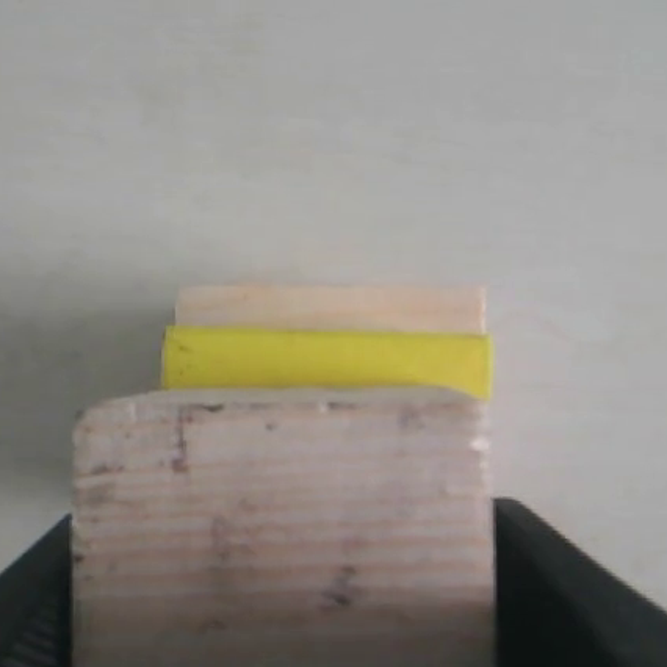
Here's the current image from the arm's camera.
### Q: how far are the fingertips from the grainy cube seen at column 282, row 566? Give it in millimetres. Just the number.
28

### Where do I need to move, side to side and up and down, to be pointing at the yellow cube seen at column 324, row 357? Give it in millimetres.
right 6; up 21

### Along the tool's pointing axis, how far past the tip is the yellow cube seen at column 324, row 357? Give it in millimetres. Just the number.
32

